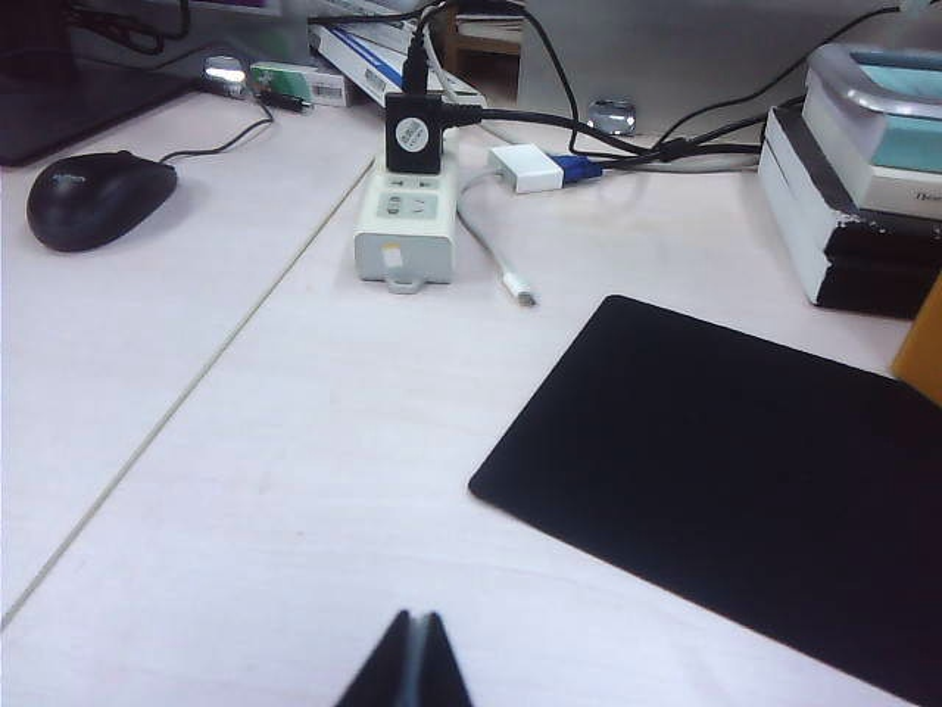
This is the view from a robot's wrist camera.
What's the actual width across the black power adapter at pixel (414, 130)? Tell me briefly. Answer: Roughly 3.5 cm.
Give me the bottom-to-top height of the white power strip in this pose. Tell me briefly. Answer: Its top is 3.5 cm up.
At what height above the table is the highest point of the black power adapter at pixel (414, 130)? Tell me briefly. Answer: It reaches 7.6 cm.
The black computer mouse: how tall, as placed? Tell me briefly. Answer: Its top is 3.6 cm up.
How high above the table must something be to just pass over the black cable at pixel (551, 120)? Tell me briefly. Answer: It reaches 5.7 cm.
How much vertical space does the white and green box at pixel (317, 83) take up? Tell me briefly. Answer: It stands 2.9 cm high.
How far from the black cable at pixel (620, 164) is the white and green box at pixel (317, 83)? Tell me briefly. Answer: 29.6 cm
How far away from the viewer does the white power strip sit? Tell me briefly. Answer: Close to 37.5 cm.
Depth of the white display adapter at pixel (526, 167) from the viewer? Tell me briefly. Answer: It's 51.0 cm away.
